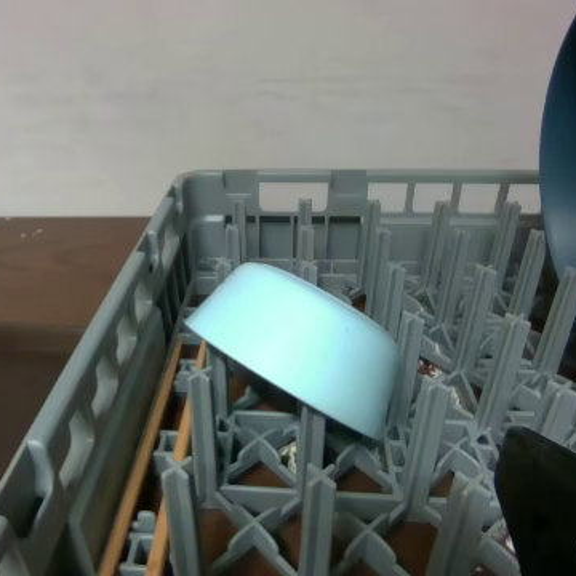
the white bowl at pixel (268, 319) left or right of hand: right
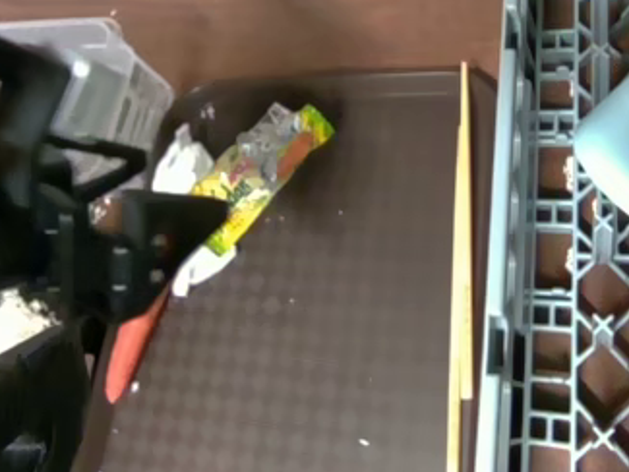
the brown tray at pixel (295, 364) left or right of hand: left
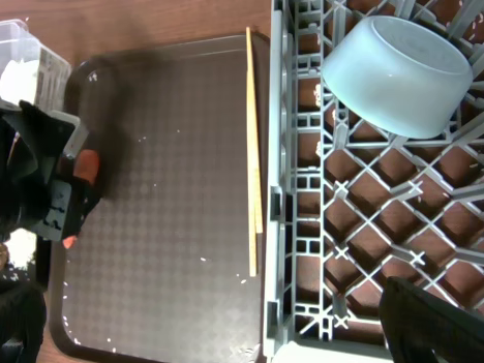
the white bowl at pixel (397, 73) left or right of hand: right
